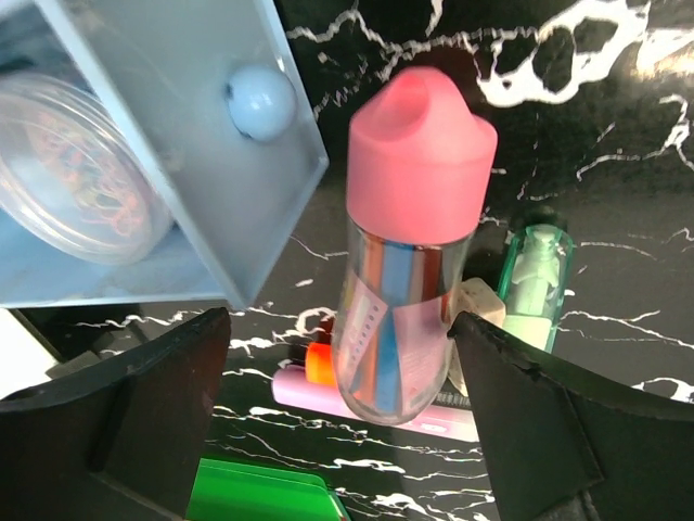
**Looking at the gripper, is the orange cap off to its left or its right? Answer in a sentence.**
Relative to the gripper, the orange cap is on the left.

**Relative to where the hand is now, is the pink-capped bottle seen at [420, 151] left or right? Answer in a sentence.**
Measured against the claw, the pink-capped bottle lies right.

